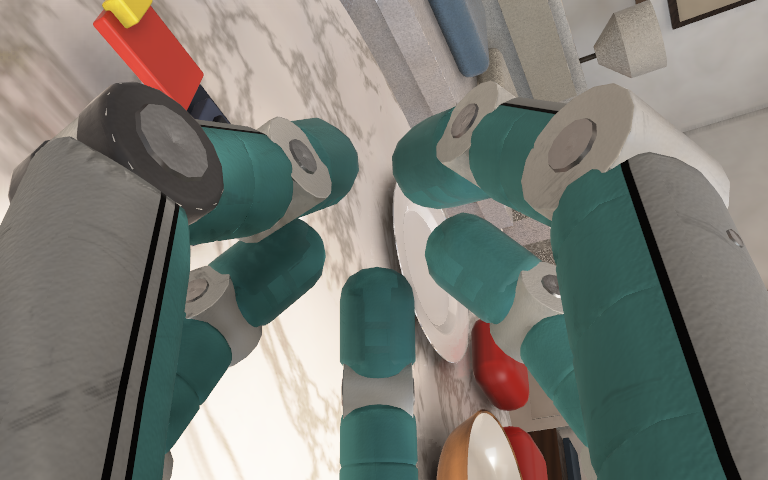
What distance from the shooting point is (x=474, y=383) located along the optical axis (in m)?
1.00

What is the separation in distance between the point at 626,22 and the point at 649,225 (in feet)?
11.82

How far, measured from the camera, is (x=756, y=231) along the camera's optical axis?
382.8cm

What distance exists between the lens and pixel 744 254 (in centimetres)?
6.1

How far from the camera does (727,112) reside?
4.48 metres

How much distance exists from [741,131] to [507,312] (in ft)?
16.29

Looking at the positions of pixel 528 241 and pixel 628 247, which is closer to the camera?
pixel 628 247

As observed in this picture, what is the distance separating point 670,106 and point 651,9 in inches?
56.41

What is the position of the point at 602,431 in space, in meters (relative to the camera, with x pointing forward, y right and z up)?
(0.053, 0.018, -0.016)

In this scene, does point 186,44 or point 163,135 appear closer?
point 163,135

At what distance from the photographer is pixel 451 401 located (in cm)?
88.1

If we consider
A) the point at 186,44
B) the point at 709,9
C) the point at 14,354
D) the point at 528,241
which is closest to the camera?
the point at 14,354

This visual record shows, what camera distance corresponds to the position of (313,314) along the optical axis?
1.944 feet

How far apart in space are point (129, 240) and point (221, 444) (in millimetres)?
405

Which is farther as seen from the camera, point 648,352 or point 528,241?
point 528,241

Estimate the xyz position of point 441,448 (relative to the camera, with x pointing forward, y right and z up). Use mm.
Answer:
(800, 72, -263)

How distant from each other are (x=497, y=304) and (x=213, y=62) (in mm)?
479

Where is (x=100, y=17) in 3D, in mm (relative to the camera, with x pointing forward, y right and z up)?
(360, -160, 126)

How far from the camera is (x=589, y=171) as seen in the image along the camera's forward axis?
7.1 centimetres

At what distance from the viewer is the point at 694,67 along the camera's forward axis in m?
4.25

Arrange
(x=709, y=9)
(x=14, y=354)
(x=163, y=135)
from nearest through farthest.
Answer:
(x=14, y=354) → (x=163, y=135) → (x=709, y=9)

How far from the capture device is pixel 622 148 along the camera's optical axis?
0.07 m

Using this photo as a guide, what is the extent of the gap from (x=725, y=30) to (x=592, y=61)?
0.82m
